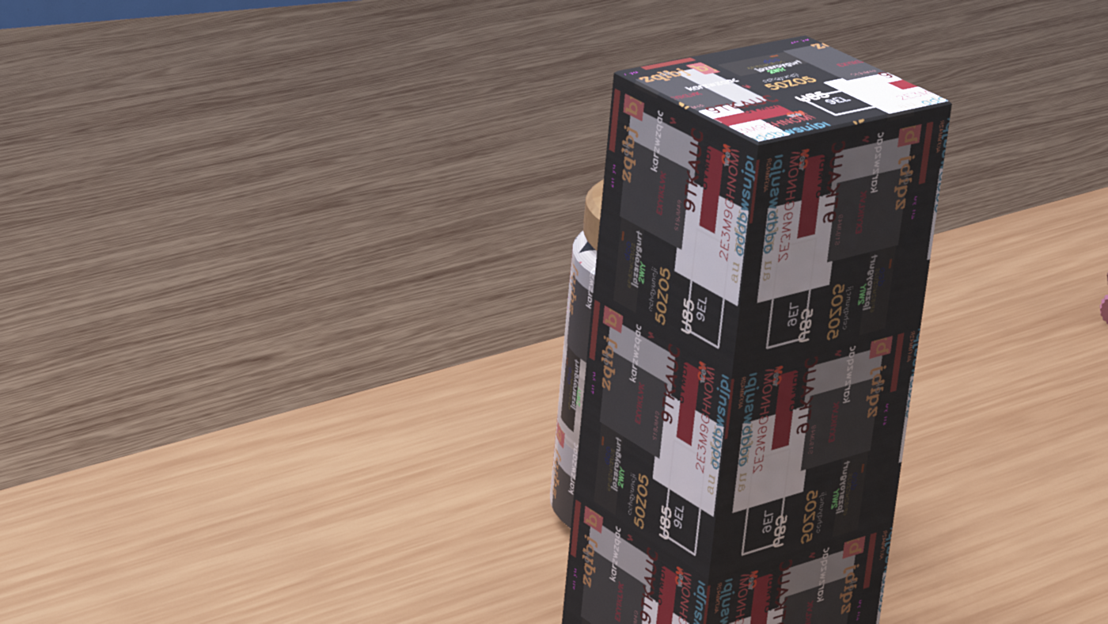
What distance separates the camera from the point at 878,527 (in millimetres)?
1027

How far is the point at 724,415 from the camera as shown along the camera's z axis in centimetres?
96.3

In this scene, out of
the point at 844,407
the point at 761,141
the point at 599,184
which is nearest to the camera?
the point at 761,141

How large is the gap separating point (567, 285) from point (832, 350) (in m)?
2.000

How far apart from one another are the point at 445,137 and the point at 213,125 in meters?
0.236

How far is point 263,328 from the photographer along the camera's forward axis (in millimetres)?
2838

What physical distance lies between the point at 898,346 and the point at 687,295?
0.250ft

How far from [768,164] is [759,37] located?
9.045ft

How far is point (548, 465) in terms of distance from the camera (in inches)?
46.67

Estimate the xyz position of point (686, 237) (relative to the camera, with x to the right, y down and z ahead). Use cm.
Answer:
(3.9, -2.2, 96.1)

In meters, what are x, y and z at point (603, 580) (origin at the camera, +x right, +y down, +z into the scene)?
(0.016, 0.085, 1.027)

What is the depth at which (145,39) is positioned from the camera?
3.495m

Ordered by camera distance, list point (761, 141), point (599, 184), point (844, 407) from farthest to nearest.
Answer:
point (599, 184) → point (844, 407) → point (761, 141)

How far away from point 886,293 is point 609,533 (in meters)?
0.117

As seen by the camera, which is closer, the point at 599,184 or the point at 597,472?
the point at 597,472

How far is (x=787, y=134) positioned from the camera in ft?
3.067

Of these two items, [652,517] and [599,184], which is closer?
[652,517]

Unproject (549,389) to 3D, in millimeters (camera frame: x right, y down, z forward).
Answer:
(-2, 30, 1245)

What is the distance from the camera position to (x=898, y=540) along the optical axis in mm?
1153

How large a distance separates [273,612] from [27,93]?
2.314m

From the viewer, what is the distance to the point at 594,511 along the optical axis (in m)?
1.024

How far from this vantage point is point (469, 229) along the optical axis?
3.083m

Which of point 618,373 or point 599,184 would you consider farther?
point 599,184
